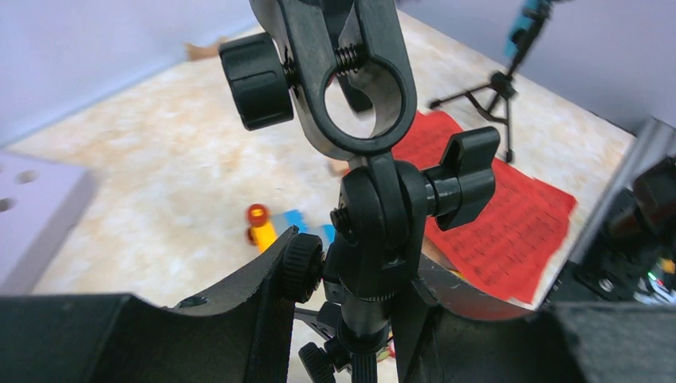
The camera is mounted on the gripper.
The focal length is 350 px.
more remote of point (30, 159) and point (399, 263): Point (30, 159)
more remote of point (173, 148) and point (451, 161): Point (173, 148)
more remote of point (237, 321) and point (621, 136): Point (621, 136)
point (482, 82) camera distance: 67 cm
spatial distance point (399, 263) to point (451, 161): 3 cm
